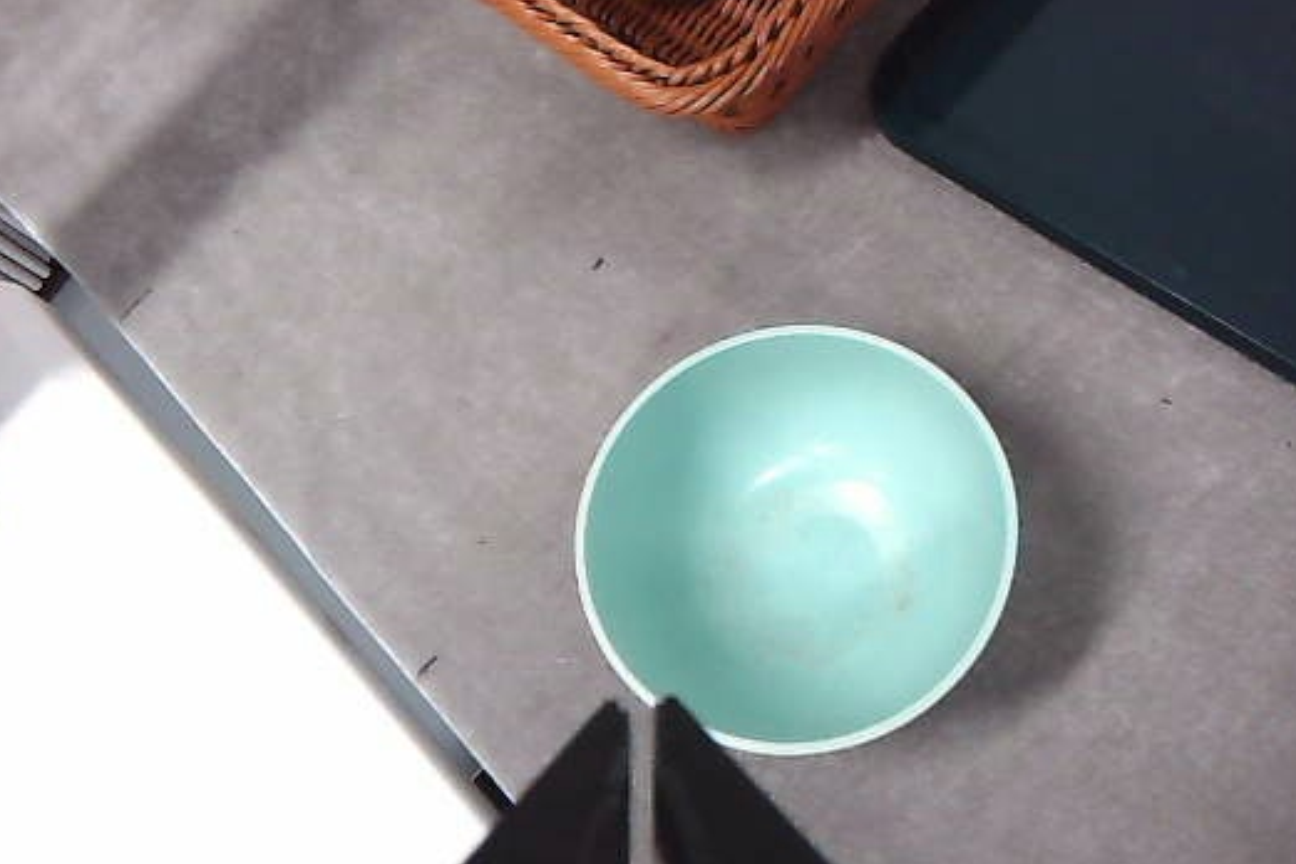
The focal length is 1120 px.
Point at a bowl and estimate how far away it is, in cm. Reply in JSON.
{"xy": [800, 510], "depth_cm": 35.4}
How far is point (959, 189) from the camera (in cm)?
37.9
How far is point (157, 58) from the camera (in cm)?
52.8
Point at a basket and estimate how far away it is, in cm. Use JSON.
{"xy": [723, 60], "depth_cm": 34.8}
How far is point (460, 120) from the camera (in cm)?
45.9
